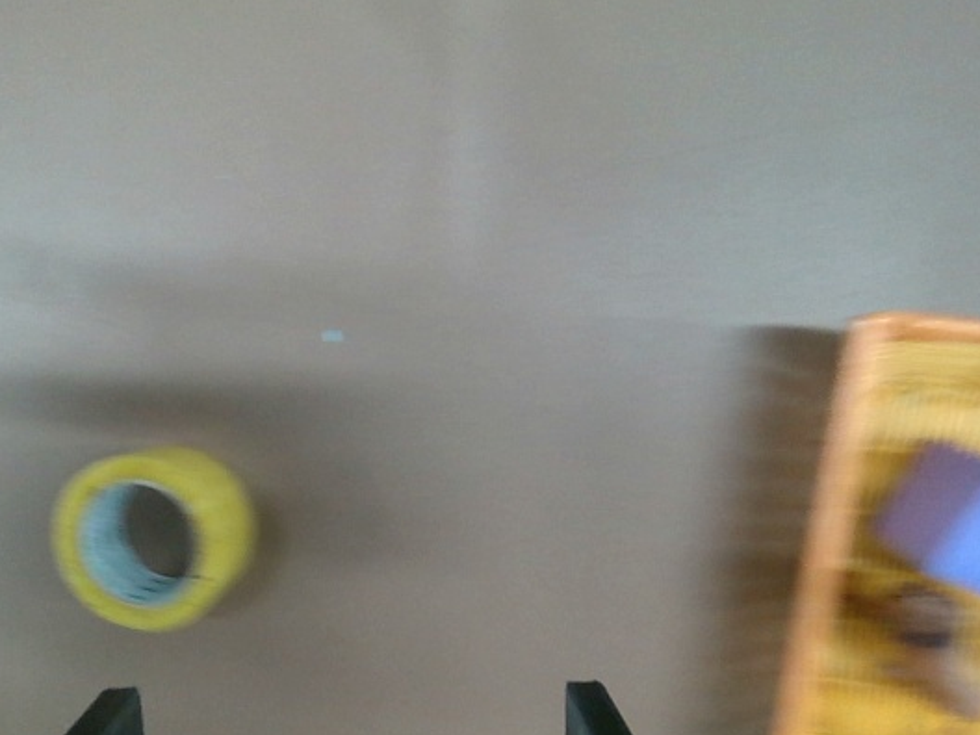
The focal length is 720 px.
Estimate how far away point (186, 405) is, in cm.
47.2
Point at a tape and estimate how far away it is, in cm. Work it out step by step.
Pixel: (117, 587)
Edges: (58, 561), (254, 519)
Size in the image = √((254 - 58)² + (561 - 519)²) = 200 px
Actual size ≈ 12.5 cm
Distance from the camera = focal length × actual size / size in the image = 720 × 12.5 / 200 = 45.0 cm
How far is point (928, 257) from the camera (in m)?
0.40
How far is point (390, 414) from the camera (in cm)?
45.3
